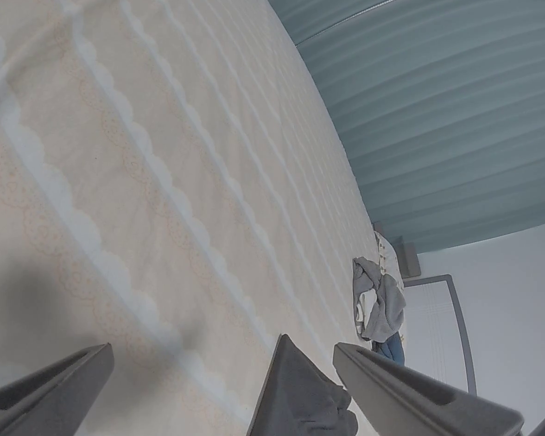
### Determine whether the spot at column 315, row 40 or the spot at column 223, row 229 is closer to the camera.
The spot at column 223, row 229.

### I want to know how far the spot at column 262, row 208 is from the camera.
28.8 cm.

### Which of the spot at column 302, row 82 and the spot at column 389, row 266 is at the greater distance from the camera?
The spot at column 389, row 266.

### Which is further into the scene, the spot at column 322, row 204 or the spot at column 149, row 310?
The spot at column 322, row 204.

